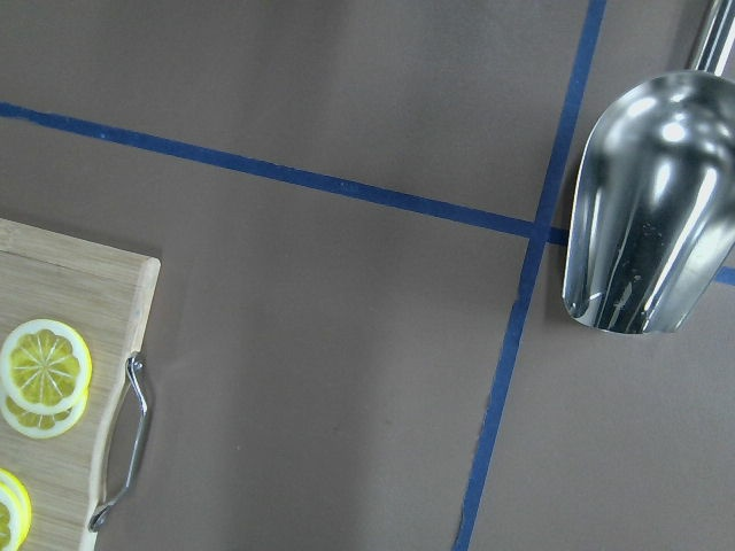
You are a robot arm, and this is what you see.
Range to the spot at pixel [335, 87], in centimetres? 33.1 cm.
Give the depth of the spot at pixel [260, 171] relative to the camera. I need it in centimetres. 33.6 cm.
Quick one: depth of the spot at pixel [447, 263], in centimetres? 32.8 cm.
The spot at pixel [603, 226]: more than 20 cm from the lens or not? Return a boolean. True
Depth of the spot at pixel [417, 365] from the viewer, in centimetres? 33.0 cm.
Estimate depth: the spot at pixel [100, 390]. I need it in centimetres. 32.8 cm.
